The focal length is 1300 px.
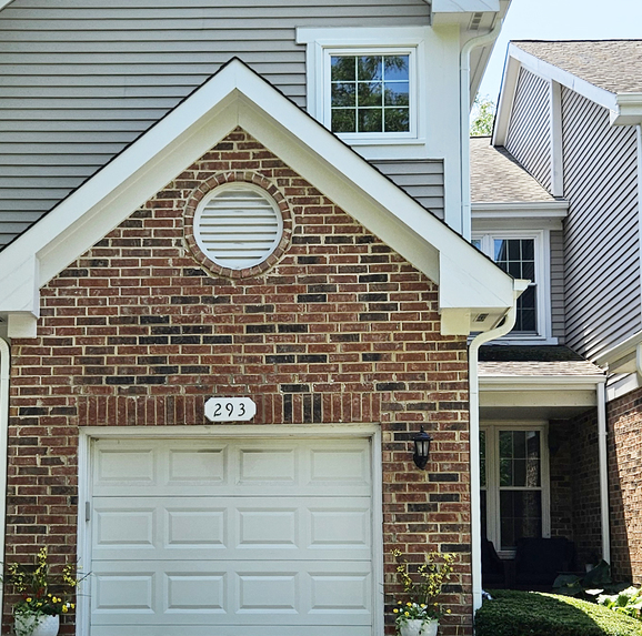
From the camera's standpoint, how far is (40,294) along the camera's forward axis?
10.4 metres

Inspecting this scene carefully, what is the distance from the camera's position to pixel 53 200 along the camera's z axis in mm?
11886

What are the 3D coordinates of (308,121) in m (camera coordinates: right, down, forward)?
(-0.10, -1.56, 10.28)

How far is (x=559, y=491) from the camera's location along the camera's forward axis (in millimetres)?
18202

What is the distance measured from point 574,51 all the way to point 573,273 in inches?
128

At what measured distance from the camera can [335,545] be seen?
10750 mm

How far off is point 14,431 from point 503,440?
952 centimetres

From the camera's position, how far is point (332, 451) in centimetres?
1084

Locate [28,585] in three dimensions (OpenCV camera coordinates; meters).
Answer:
(-2.29, 2.10, 10.21)

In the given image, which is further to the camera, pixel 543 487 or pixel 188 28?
pixel 543 487

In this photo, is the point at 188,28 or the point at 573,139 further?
the point at 573,139

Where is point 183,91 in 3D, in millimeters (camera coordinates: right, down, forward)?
(-1291, -2138, 12142)

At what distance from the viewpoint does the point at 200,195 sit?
10530 millimetres

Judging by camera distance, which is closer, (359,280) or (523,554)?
(359,280)

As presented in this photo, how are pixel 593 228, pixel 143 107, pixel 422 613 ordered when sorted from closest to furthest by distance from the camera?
pixel 422 613, pixel 143 107, pixel 593 228

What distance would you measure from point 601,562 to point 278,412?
705cm

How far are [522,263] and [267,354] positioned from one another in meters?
8.88

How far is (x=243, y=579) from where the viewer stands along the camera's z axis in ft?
35.2

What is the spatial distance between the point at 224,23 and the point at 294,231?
2.77 meters

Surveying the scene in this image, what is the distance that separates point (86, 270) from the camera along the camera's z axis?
1049 cm

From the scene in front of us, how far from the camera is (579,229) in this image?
17.7 meters

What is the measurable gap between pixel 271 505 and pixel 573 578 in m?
6.46

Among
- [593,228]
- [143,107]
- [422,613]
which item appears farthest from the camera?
[593,228]
